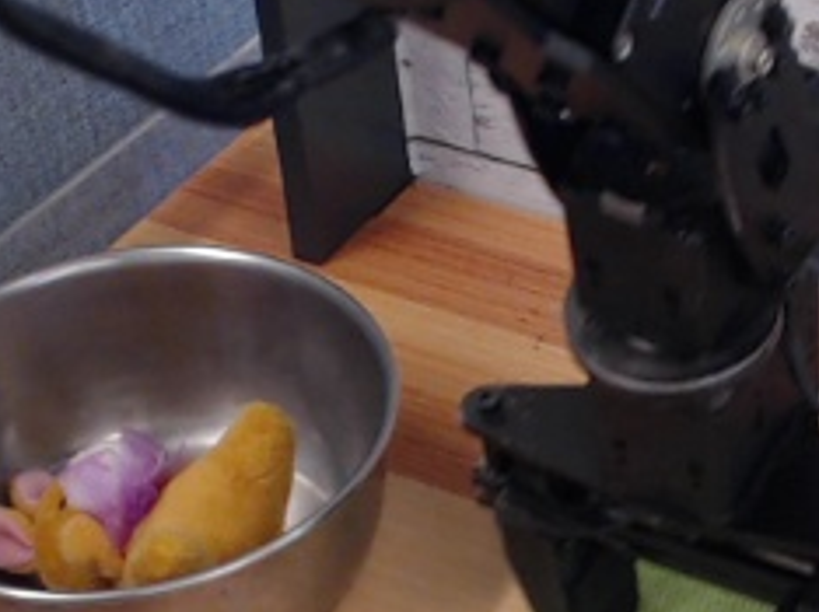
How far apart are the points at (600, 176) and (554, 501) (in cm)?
9.8
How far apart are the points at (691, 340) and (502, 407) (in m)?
0.075
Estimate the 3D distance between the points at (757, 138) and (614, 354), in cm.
5.6
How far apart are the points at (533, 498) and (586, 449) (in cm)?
1.9
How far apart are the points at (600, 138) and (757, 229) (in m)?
0.034
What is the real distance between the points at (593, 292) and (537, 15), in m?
0.089
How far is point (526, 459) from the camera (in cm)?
44.4
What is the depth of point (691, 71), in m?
0.322
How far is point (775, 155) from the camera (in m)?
0.370
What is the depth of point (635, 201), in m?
0.357
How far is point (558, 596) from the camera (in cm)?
45.6
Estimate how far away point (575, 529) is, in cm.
44.9
